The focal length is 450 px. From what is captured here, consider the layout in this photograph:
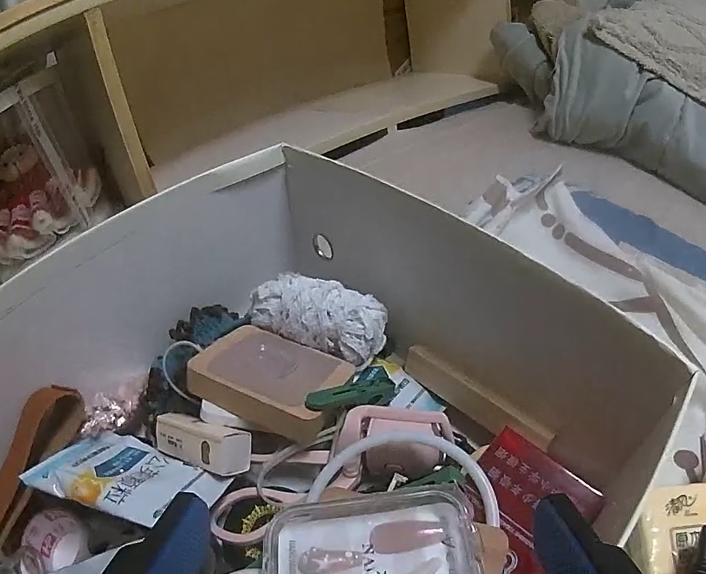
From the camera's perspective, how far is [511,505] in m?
0.157

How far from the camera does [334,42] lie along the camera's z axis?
79.0 cm

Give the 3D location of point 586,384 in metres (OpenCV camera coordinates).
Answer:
(0.102, 0.039, 0.177)

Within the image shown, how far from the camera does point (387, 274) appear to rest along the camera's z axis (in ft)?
0.852

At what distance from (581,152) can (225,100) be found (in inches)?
21.78

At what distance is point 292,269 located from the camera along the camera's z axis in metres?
0.329

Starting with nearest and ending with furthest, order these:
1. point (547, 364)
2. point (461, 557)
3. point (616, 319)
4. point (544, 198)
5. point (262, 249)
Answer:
point (461, 557) < point (616, 319) < point (547, 364) < point (262, 249) < point (544, 198)

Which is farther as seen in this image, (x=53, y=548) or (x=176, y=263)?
(x=176, y=263)

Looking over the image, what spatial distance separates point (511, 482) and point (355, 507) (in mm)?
66

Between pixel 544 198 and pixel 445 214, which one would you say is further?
pixel 544 198

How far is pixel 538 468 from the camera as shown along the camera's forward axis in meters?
0.166

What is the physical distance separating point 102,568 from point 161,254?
0.177 m

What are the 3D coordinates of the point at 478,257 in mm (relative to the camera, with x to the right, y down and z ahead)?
(57, -15, 203)

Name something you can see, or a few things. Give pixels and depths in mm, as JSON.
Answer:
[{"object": "white box", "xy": [444, 237], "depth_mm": 214}]

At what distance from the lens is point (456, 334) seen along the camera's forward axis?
23.3cm

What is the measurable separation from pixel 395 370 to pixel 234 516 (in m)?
0.123

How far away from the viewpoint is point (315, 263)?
0.314 metres

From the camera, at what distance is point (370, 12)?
81.3 centimetres
